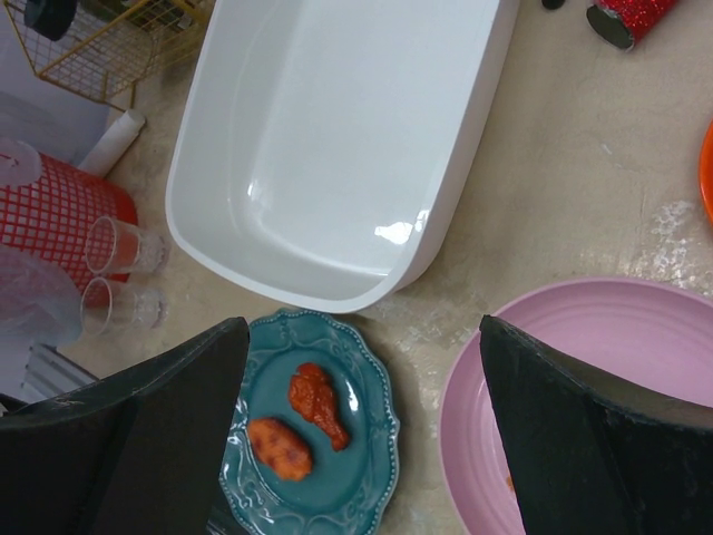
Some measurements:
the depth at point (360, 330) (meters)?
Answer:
about 0.367 meters
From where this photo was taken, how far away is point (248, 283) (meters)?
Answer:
about 0.330 meters
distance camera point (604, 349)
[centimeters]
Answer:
about 26.6 centimeters
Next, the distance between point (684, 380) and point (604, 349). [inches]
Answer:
about 1.7 inches
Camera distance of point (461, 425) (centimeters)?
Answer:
about 29.5 centimeters
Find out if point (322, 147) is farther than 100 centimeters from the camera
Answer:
no
